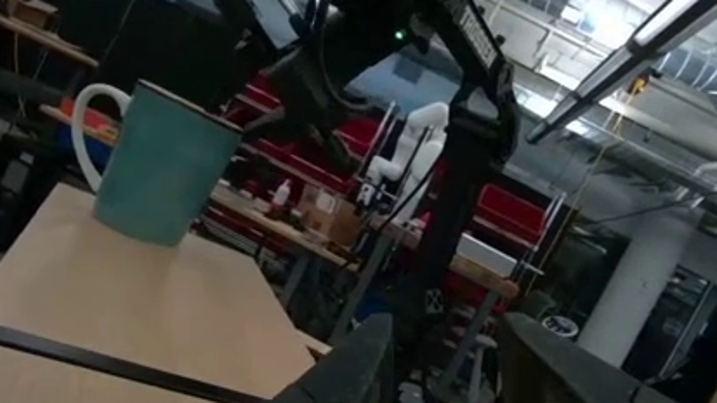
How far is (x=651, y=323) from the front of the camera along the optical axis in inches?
174.80

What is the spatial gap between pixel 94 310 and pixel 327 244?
2859mm

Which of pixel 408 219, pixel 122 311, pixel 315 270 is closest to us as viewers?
pixel 122 311

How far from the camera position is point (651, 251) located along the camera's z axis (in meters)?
4.498

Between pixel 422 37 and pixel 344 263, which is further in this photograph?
pixel 344 263

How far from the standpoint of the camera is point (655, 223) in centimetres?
451.5

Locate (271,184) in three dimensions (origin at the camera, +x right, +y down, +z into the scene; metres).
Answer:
(-0.522, -0.094, 3.493)

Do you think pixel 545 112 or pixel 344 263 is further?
pixel 545 112

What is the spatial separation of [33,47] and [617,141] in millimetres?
4276

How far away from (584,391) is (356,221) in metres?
3.098

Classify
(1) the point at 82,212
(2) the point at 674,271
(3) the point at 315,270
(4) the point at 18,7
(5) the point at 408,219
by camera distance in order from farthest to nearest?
1. (2) the point at 674,271
2. (4) the point at 18,7
3. (3) the point at 315,270
4. (5) the point at 408,219
5. (1) the point at 82,212

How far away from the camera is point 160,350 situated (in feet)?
0.935

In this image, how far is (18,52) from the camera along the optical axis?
148.48 inches

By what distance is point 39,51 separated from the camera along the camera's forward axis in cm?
380.7

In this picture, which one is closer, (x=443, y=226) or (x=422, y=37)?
(x=422, y=37)

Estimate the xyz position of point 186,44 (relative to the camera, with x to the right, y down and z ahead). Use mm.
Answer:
(-1226, -1120, 4233)

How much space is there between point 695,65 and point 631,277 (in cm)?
191.3

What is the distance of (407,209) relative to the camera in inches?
112.12

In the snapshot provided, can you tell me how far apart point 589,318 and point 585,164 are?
4.247ft

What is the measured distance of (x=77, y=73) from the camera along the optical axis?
3.930 metres

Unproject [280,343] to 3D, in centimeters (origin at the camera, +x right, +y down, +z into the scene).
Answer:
(-5.4, 9.9, 38.9)

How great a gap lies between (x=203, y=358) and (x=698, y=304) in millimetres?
5091

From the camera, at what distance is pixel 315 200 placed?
3.320 meters
